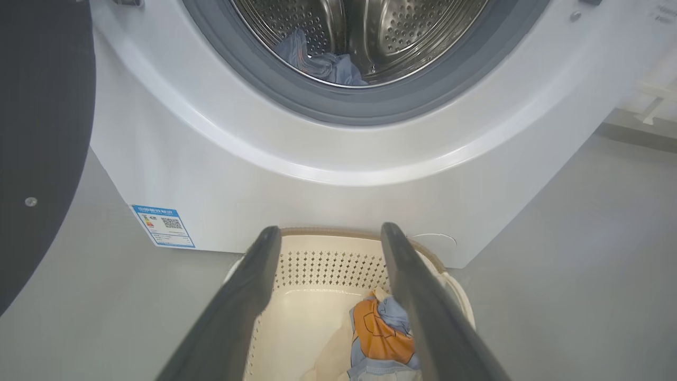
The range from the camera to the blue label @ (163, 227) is 40.3 centimetres.
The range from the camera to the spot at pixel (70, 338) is 35.4 centimetres.
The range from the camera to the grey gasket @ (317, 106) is 28.4 centimetres.
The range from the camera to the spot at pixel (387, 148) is 32.2 centimetres.
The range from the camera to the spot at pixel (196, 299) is 41.9 centimetres.
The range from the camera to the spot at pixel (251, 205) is 36.7 centimetres.
